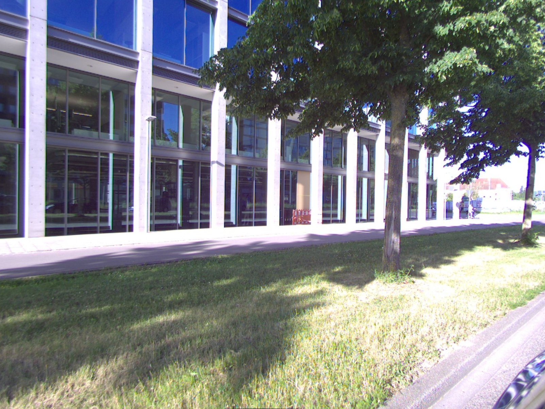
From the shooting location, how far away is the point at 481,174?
47.6 ft

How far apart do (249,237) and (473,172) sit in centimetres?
977

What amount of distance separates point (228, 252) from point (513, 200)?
62.0 metres

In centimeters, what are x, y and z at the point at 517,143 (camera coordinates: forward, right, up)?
(1392, 988, 236)

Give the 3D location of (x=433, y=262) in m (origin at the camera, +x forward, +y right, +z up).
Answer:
(8.41, 3.94, -1.36)

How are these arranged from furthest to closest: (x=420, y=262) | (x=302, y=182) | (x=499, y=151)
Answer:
(x=302, y=182), (x=499, y=151), (x=420, y=262)

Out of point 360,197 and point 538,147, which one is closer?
point 538,147

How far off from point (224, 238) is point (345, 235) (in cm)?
554

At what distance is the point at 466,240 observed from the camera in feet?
44.5

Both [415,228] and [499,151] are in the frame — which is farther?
[415,228]

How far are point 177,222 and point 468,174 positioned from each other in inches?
573

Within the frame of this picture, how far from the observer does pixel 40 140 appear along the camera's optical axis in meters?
11.4

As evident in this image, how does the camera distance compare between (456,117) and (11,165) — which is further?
(456,117)

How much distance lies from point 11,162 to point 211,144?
8057 millimetres

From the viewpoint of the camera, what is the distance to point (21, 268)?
6.80 metres

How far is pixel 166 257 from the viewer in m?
8.49

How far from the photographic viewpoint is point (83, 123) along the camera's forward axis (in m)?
23.7

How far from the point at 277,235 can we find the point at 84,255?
733 cm

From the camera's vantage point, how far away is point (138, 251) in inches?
369

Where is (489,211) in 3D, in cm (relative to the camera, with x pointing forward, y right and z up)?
(4920, 3092, -100)

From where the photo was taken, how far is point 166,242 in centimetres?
1111

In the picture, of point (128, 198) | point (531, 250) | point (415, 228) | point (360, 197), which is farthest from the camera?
point (360, 197)

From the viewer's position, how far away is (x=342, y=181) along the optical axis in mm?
28905
